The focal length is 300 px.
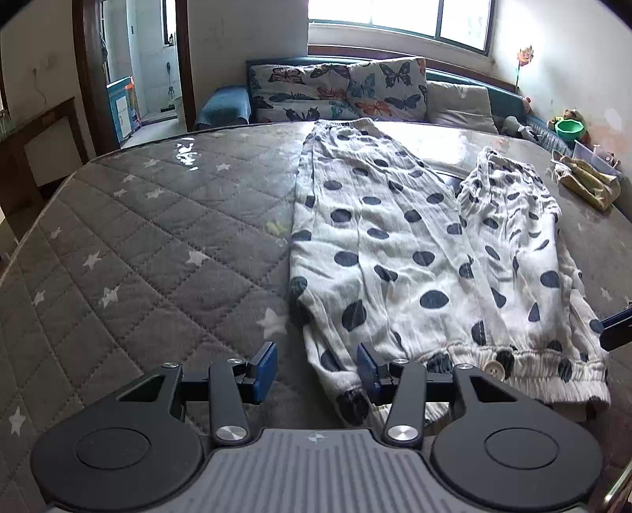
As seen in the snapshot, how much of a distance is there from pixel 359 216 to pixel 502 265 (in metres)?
0.150

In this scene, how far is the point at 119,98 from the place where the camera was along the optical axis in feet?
6.741

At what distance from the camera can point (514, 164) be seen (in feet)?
1.370

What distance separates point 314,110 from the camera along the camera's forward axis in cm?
144.5

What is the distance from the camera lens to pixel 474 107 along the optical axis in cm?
162.6

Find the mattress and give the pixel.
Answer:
(138, 245)

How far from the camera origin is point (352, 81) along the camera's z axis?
1485mm

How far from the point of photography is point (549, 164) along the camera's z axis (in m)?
0.513

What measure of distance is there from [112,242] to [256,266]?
0.557 feet

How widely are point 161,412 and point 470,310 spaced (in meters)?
0.206

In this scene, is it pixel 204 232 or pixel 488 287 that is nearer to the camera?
pixel 488 287

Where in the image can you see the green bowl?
(569,129)

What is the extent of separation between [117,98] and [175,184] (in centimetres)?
300.5

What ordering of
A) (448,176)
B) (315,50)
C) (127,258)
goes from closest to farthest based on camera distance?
(127,258) → (448,176) → (315,50)

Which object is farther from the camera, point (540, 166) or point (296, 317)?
point (540, 166)

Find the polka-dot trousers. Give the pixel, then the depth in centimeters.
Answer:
(395, 253), 24.5 centimeters

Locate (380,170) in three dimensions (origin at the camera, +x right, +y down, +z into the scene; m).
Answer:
(0.079, -0.135, 0.346)

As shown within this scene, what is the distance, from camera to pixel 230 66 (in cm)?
145.7

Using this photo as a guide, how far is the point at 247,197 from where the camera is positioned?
0.307 metres

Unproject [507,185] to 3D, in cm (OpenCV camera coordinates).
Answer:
(29.7, -14.4, 37.0)
